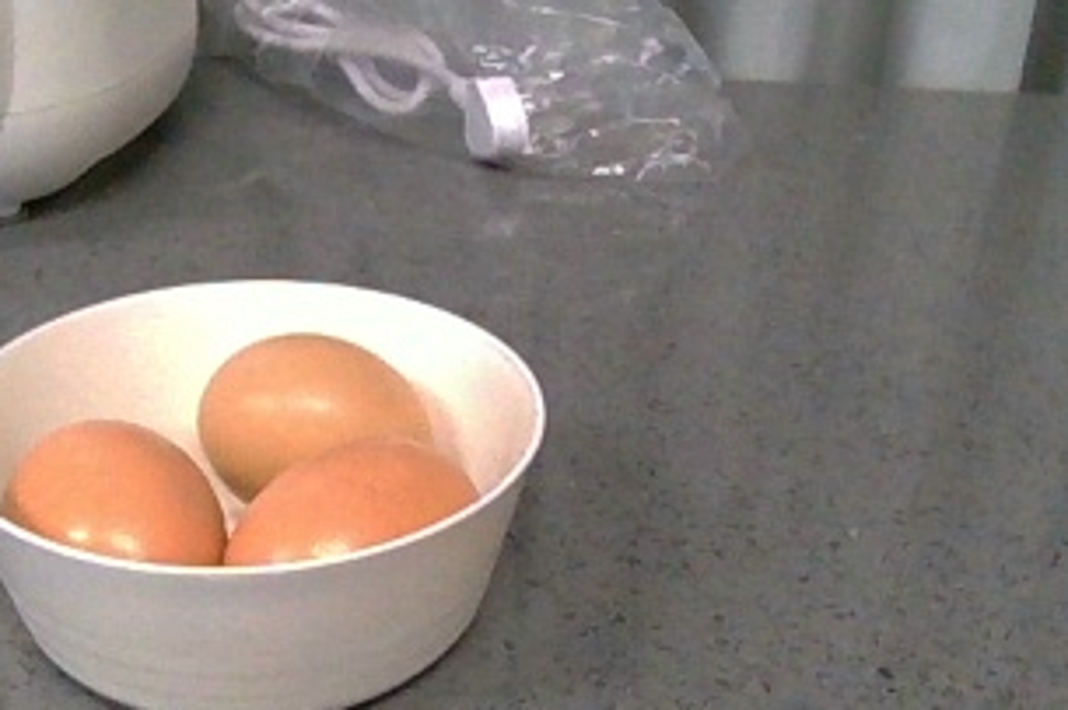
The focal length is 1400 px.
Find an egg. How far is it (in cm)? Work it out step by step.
Position in the image: (103, 484)
Endpoints: (18, 466), (223, 512)
Size in pixels = sqrt((223 - 18)**2 + (512 - 466)**2) = 210 px
Physical size ~ 4.0 cm
Distance from the camera = focal length * physical size / size in pixels = 1400 * 4.0 / 210 = 26.7 cm
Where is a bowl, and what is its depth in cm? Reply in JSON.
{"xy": [250, 641], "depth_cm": 24.1}
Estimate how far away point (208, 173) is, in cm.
54.1
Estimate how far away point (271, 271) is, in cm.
45.8
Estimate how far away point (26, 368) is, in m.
0.295
